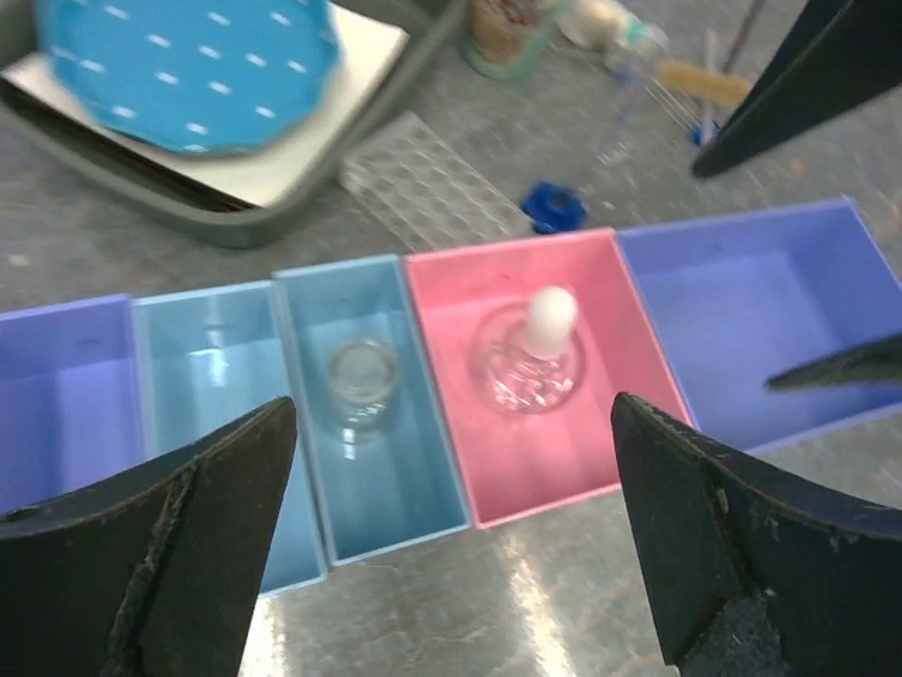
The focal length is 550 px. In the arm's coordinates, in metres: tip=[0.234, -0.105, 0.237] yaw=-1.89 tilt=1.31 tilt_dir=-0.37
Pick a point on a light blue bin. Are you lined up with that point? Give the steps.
Light blue bin: at (389, 494)
Where the gripper would land if lowered vertically: (391, 513)
Error right in the image ≈ -0.002 m
Error up in the image ≈ 0.011 m
Image right, in the arm's axes = (cos(yaw), sin(yaw)) = (cos(-1.89), sin(-1.89)) = (-0.314, -0.949)
Image up, in the arm's axes = (-sin(yaw), cos(yaw)) = (0.949, -0.314)
Move = error right · image right + error up · image up = -0.002 · (-0.314, -0.949) + 0.011 · (0.949, -0.314) = (0.011, -0.002) m
Goal = tip + move = (0.234, -0.105) + (0.011, -0.002) = (0.245, -0.107) m
Length of the move = √(0.011² + (-0.002)²) = 0.011 m
Lined up (within 0.02 m)? 0.011 < 0.02, so yes
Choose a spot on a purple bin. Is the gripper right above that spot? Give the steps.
Purple bin: at (71, 401)
Where the gripper would land if lowered vertically: (391, 513)
Error right in the image ≈ -0.203 m
Error up in the image ≈ 0.061 m
Image right, in the arm's axes = (cos(yaw), sin(yaw)) = (cos(-1.89), sin(-1.89)) = (-0.314, -0.949)
Image up, in the arm's axes = (-sin(yaw), cos(yaw)) = (0.949, -0.314)
Move = error right · image right + error up · image up = -0.203 · (-0.314, -0.949) + 0.061 · (0.949, -0.314) = (0.122, 0.173) m
Goal = tip + move = (0.234, -0.105) + (0.122, 0.173) = (0.356, 0.068) m
Length of the move = √(0.122² + 0.173²) = 0.212 m
Lined up (within 0.02 m)? 0.212 ≥ 0.02, so no
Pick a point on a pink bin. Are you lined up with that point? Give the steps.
Pink bin: at (524, 464)
Where the gripper would land if lowered vertically: (391, 513)
Error right in the image ≈ 0.090 m
Error up in the image ≈ 0.034 m
Image right, in the arm's axes = (cos(yaw), sin(yaw)) = (cos(-1.89), sin(-1.89)) = (-0.314, -0.949)
Image up, in the arm's axes = (-sin(yaw), cos(yaw)) = (0.949, -0.314)
Move = error right · image right + error up · image up = 0.090 · (-0.314, -0.949) + 0.034 · (0.949, -0.314) = (0.004, -0.096) m
Goal = tip + move = (0.234, -0.105) + (0.004, -0.096) = (0.238, -0.201) m
Length of the move = √(0.004² + (-0.096)²) = 0.096 m
Lined up (within 0.02 m)? 0.096 ≥ 0.02, so no
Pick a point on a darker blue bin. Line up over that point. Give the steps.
Darker blue bin: at (753, 295)
Where the gripper would land if lowered vertically: (391, 513)
Error right in the image ≈ 0.302 m
Error up in the image ≈ 0.186 m
Image right, in the arm's axes = (cos(yaw), sin(yaw)) = (cos(-1.89), sin(-1.89)) = (-0.314, -0.949)
Image up, in the arm's axes = (-sin(yaw), cos(yaw)) = (0.949, -0.314)
Move = error right · image right + error up · image up = 0.302 · (-0.314, -0.949) + 0.186 · (0.949, -0.314) = (0.082, -0.345) m
Goal = tip + move = (0.234, -0.105) + (0.082, -0.345) = (0.316, -0.450) m
Length of the move = √(0.082² + (-0.345)²) = 0.355 m
Lined up to begin with (within 0.02 m)? 0.355 ≥ 0.02, so no
